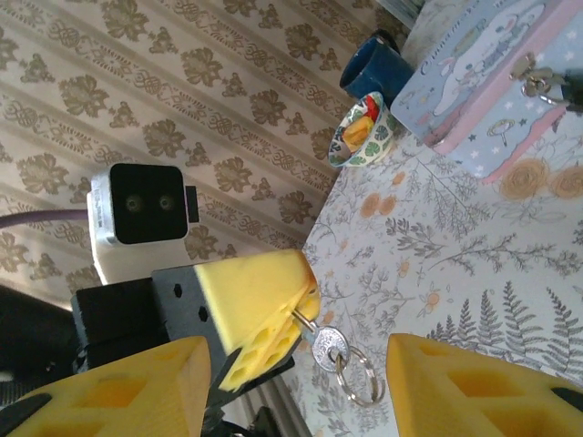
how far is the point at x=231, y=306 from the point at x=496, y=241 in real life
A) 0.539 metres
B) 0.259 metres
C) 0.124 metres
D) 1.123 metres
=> B) 0.259 metres
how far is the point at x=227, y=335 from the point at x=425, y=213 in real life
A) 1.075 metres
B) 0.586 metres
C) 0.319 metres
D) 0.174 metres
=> C) 0.319 metres
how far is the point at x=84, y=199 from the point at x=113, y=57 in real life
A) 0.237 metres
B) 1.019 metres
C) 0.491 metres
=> A) 0.237 metres
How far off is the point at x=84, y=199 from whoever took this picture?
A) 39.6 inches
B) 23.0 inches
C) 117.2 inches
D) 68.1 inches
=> B) 23.0 inches
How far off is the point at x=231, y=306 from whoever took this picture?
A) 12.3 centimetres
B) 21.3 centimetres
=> A) 12.3 centimetres
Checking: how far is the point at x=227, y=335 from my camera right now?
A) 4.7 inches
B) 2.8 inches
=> A) 4.7 inches
